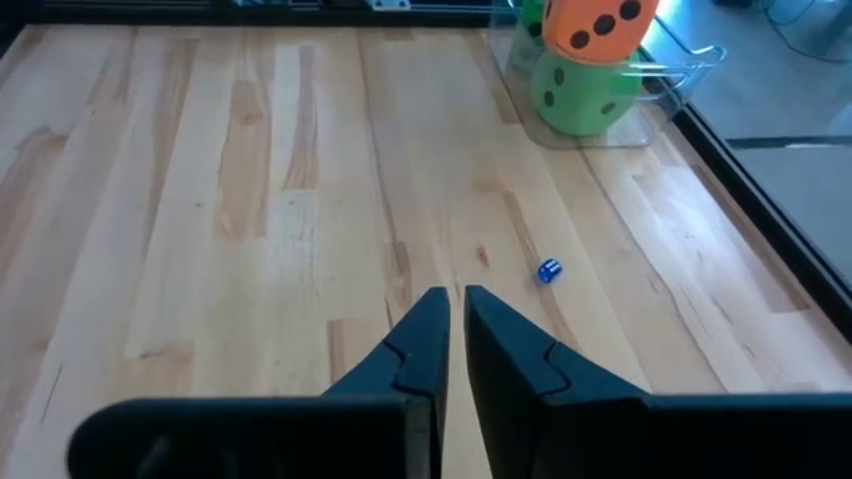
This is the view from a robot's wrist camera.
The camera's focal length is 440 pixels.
Prompt: If you stood opposite the camera facing the lens, which side is the green die at pixel (585,92) on, right or left?
[A] left [B] right
Response: [A]

Prompt: A vertical line starts at the photo's centre and slides sideways. To cross the orange die at pixel (602,24) before reaching a side edge, which way should it slide, left or right?
[A] left [B] right
Response: [B]

